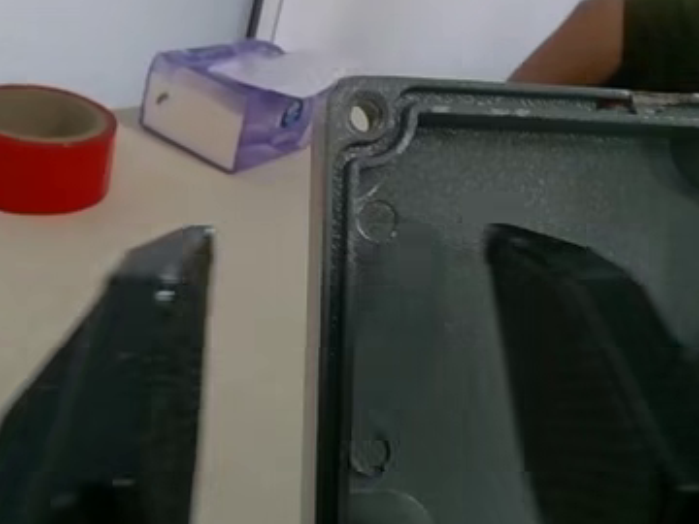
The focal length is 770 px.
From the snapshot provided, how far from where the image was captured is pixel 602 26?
2.647 ft

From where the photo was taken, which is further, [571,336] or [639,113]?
[639,113]

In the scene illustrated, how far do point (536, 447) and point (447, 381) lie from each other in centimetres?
2.8

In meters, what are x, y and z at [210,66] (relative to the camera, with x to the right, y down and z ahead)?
(-0.101, -0.142, 0.540)

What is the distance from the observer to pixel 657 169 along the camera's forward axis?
0.119m

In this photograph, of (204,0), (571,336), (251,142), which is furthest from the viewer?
(204,0)

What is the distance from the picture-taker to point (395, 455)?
0.364ft

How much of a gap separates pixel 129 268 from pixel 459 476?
0.058 meters

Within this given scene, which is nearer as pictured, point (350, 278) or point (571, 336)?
point (571, 336)

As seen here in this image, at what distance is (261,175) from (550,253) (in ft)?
1.594

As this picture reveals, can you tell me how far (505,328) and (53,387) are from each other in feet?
0.187

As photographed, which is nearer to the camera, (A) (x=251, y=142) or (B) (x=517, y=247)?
(B) (x=517, y=247)

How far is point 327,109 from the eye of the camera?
0.332 ft

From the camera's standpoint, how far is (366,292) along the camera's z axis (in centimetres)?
10.8

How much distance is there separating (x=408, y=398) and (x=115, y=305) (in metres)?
0.050

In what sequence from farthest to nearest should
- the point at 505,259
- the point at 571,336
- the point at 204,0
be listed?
the point at 204,0
the point at 505,259
the point at 571,336

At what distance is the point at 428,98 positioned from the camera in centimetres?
10.5

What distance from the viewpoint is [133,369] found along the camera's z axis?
0.217 feet

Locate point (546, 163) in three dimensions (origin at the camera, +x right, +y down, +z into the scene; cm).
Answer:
(2.9, -1.5, 11.5)

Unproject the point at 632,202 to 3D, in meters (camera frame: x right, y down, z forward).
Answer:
(0.042, -0.009, 0.118)

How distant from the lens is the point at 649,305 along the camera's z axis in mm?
76

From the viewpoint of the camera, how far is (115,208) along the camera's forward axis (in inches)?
18.21

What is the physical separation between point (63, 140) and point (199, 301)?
0.362 metres
